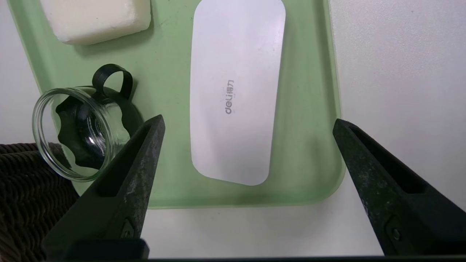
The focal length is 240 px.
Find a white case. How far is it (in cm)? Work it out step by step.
Pixel: (235, 94)
Edges: (190, 84), (276, 94)
Size in pixels = sqrt((276 - 190)^2 + (94 - 84)^2) = 87 px
Actual size ≈ 6.0 cm
Depth = focal length * actual size / size in pixels = 240 * 6.0 / 87 = 16.6 cm
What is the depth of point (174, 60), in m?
0.196
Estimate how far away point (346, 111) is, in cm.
16.8
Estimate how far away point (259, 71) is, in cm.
14.8
